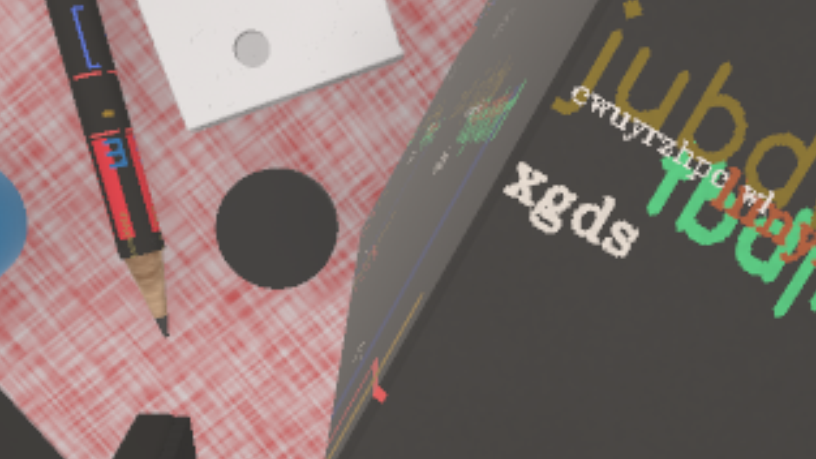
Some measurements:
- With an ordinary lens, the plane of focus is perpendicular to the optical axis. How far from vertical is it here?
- 84 degrees
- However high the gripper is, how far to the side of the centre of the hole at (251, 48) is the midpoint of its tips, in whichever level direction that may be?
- 9.6 centimeters
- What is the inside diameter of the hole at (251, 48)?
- 1.1 centimeters
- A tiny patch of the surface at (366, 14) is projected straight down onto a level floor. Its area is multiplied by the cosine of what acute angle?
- 0 degrees
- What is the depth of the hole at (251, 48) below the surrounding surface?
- 0.5 centimeters
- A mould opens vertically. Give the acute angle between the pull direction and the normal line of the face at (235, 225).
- 0 degrees
